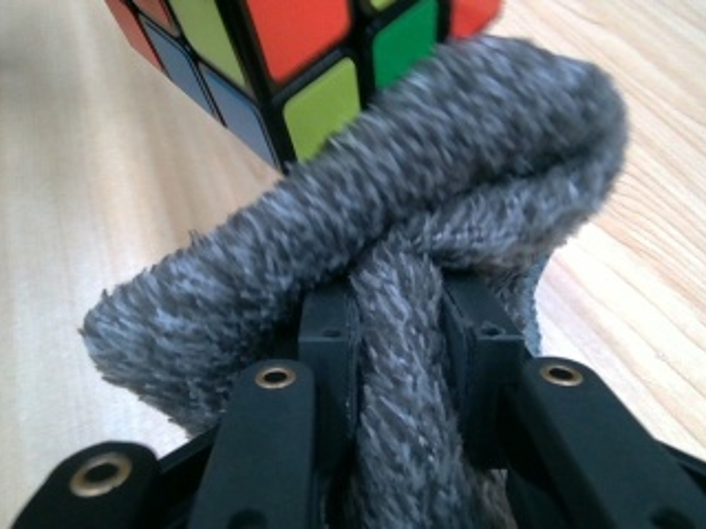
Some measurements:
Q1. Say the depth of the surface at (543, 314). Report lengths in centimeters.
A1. 18.3 centimeters

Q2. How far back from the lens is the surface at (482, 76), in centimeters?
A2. 8.4 centimeters

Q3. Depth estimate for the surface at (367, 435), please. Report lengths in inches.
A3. 2.9 inches

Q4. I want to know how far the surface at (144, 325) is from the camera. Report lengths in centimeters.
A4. 7.7 centimeters

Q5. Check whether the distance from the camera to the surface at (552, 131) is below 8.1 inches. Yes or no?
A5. yes

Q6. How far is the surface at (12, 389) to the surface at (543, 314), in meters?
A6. 0.189 meters

